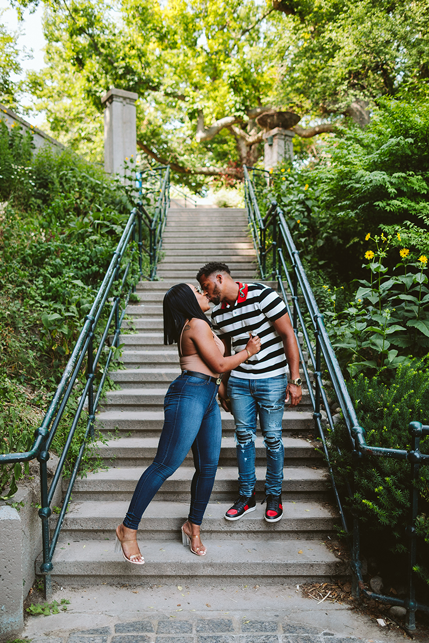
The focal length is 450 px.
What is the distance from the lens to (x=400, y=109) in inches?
194

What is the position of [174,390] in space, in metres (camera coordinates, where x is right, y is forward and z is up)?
(-0.22, 2.55, -0.39)

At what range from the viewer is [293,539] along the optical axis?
9.59ft

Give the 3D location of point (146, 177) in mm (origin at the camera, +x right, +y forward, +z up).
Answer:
(-1281, 8539, 2709)

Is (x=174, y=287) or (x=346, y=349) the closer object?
(x=174, y=287)

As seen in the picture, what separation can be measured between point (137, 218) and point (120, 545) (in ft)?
14.0

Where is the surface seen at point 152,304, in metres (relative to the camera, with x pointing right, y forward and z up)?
(-0.74, 5.41, 0.20)

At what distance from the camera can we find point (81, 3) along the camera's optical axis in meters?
14.2

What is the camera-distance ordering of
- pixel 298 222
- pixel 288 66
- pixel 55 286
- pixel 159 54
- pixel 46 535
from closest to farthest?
pixel 46 535 → pixel 55 286 → pixel 298 222 → pixel 288 66 → pixel 159 54

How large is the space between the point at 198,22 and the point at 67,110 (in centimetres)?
594

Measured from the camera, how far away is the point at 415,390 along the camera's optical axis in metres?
2.93

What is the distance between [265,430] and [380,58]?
427 inches

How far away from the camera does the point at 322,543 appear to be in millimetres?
2865

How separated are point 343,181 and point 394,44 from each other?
722 cm

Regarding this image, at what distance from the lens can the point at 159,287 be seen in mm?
5758

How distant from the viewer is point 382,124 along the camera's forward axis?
5.29 m

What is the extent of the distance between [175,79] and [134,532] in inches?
655

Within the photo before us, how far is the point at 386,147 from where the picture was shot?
487 centimetres

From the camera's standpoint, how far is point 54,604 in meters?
2.47

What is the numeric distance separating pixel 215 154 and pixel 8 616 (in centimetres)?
1904

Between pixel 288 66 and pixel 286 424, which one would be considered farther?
pixel 288 66

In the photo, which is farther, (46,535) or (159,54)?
(159,54)

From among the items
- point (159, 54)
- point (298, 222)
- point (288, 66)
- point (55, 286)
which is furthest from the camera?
point (159, 54)
